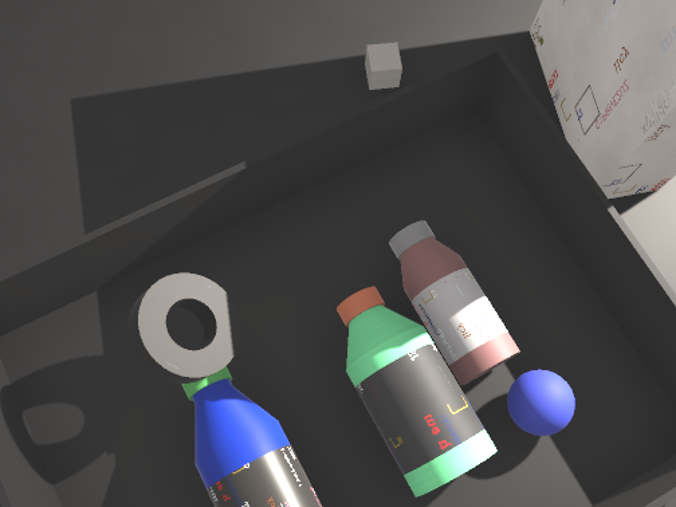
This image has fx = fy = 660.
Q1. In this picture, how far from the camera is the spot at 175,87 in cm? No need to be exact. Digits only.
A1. 53

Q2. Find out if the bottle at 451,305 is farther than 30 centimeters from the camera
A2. yes

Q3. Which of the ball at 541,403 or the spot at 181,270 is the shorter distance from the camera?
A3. ball at 541,403

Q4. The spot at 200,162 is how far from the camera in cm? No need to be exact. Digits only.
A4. 51

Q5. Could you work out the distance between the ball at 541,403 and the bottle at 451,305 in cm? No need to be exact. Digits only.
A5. 8

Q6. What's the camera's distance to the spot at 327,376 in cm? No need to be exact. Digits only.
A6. 45

